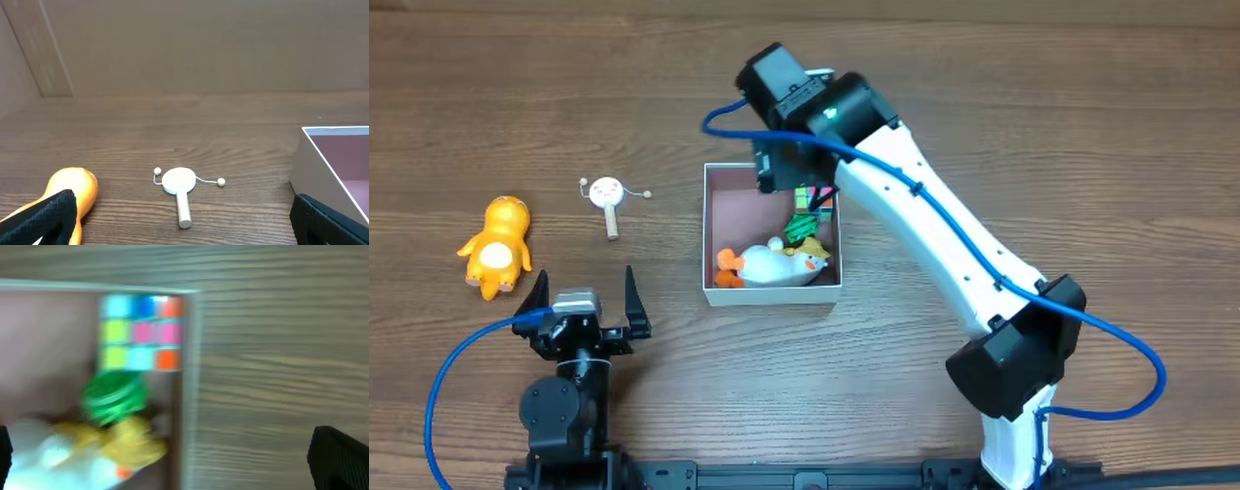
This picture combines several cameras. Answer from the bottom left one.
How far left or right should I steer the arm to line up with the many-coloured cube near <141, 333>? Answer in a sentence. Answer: The left-right offset of the many-coloured cube near <141, 333> with respect to the end effector is 10 mm left.
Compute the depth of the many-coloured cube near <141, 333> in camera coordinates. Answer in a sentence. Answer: The many-coloured cube near <141, 333> is at a depth of 234 mm.
